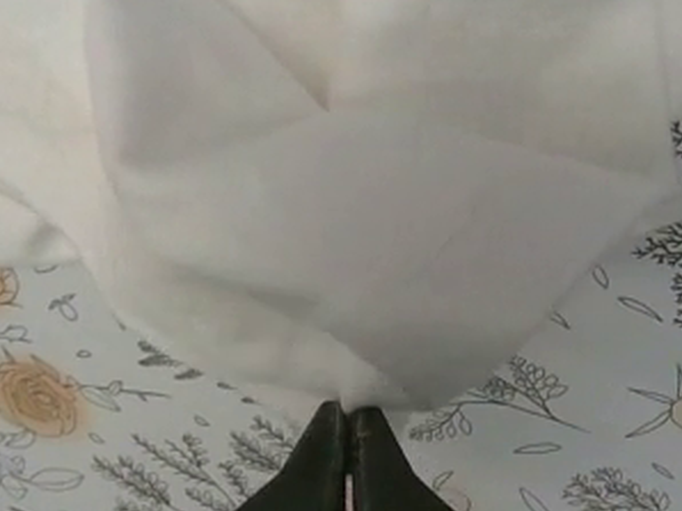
Could you tell me how far apart point (x=67, y=509) and point (x=484, y=179) really are in cm? Leave out the unit.
19.5
Say how far point (x=202, y=76) is from point (x=236, y=328). Answer in cm. Leave out the unit.
4.1
Camera distance of point (x=62, y=450) in cm? Leave out the unit.
26.1
Which one's further back, point (x=484, y=179) or point (x=67, y=509)?
point (x=67, y=509)
Point (x=202, y=76) is how far from the camera in cm? Leave out the unit.
13.8
What's the depth of point (x=236, y=328) in this frame in cm? Leave out the unit.
14.9
In this image, which is closer: point (x=609, y=12) or point (x=630, y=282)?
point (x=609, y=12)
